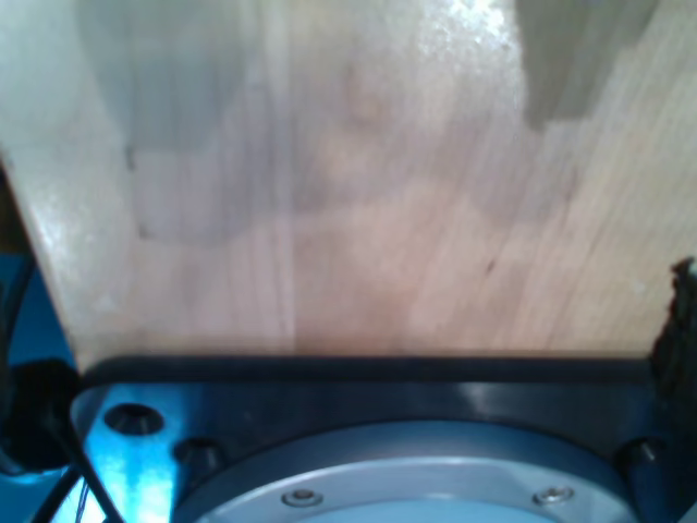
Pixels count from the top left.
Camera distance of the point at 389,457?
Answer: 130 millimetres
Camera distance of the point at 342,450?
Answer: 131 millimetres
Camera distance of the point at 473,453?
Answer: 131 millimetres
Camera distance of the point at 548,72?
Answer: 94 millimetres
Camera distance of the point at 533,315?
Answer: 129 millimetres
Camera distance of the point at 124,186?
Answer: 104 millimetres
